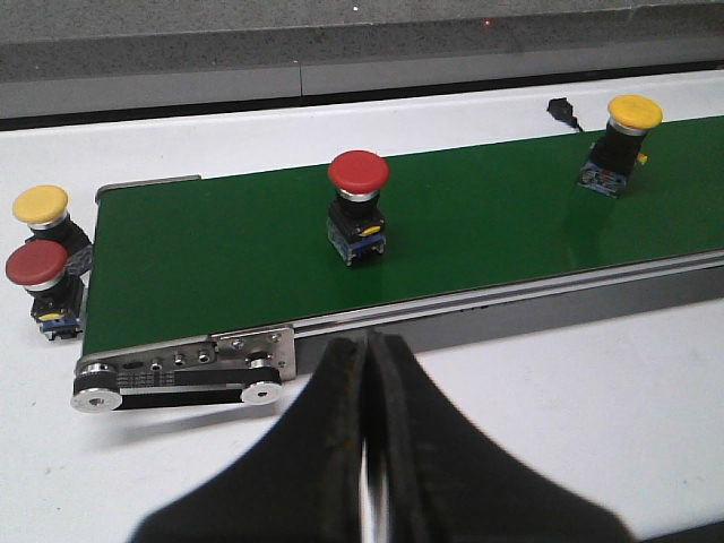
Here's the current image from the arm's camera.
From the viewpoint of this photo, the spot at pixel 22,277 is 14.6 inches away.
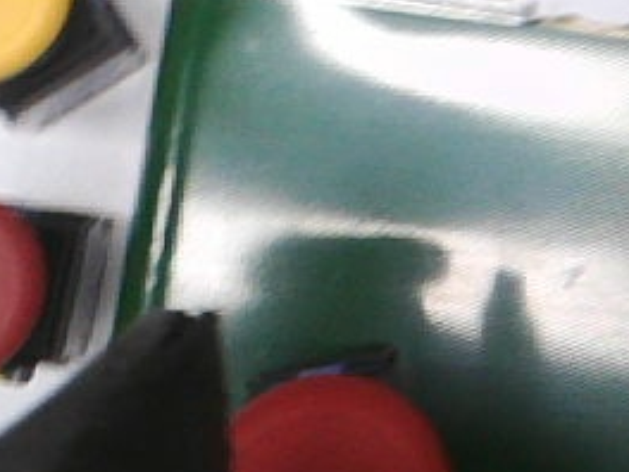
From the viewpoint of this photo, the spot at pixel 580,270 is 9.7 inches away.
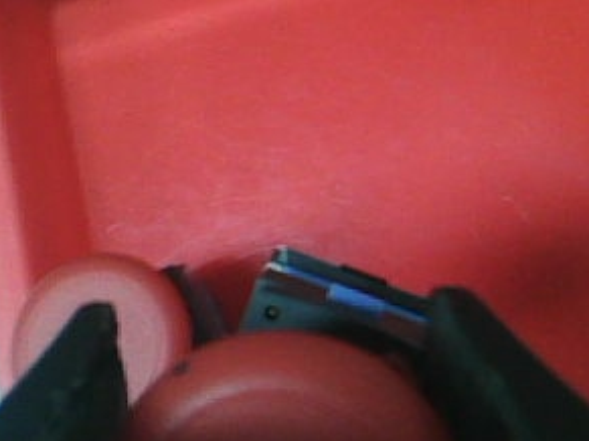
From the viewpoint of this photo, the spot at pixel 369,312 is 4.6 inches away.
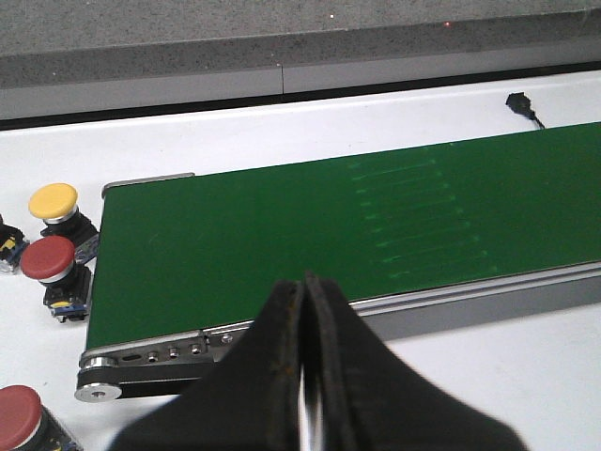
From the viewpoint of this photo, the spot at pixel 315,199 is 15.4 inches away.
